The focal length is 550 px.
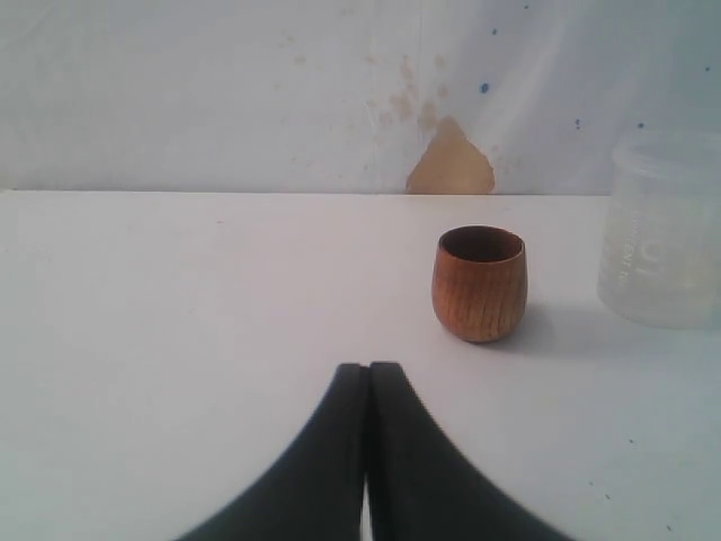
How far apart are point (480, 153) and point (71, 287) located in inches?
19.22

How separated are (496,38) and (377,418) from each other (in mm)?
624

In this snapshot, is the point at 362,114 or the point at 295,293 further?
the point at 362,114

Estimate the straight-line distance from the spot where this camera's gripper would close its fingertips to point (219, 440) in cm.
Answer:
28.3

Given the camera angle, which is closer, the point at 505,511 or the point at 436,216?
the point at 505,511

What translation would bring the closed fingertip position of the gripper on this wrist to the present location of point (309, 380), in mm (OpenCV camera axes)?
(-39, 69, 297)

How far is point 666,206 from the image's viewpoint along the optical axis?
0.425 meters

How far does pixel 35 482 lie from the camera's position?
1.123ft

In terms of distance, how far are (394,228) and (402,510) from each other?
587 mm

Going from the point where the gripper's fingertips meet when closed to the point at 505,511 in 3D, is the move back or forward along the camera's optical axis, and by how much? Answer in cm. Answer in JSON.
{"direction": "back", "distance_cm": 5.4}

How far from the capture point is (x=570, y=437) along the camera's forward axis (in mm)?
360

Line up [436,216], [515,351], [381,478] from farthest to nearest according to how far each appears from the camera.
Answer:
[436,216] > [515,351] > [381,478]

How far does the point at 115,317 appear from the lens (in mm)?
502

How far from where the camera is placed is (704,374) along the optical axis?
0.411m

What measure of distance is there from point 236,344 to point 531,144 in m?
0.441

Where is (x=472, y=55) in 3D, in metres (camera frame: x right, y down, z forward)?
(0.132, -0.221, 0.648)

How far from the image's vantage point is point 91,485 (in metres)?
0.339

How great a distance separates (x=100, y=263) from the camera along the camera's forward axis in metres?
0.595

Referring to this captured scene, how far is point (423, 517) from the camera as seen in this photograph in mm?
64

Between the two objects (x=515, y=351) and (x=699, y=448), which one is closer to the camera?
(x=699, y=448)

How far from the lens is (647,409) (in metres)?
0.381

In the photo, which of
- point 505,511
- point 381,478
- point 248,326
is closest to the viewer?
point 505,511

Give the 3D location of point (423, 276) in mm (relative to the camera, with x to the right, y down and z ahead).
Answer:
(64, 31, 548)

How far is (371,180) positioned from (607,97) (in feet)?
0.981

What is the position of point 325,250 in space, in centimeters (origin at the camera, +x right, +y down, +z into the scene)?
(-3.7, 0.5, 60.6)

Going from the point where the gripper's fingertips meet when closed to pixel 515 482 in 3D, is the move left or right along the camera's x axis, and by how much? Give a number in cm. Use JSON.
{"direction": "right", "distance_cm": 9.1}

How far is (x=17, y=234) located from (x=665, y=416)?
0.688 metres
